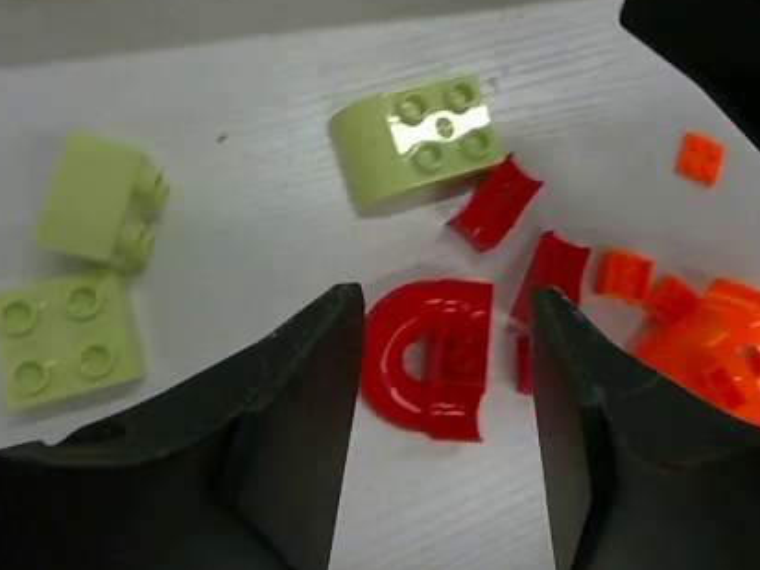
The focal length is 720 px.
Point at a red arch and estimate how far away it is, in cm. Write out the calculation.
Position in the image: (434, 368)
Edges: (419, 432), (431, 282)
Span in the image = sqrt((431 - 419)^2 + (432 - 282)^2) = 150 px
True span ≈ 4.6 cm
Depth = focal length * true span / span in the image = 720 * 4.6 / 150 = 22.1 cm
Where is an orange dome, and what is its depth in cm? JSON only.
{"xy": [738, 349], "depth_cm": 23.8}
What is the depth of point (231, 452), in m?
0.072
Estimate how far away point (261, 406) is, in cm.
8.4
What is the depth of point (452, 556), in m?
0.226
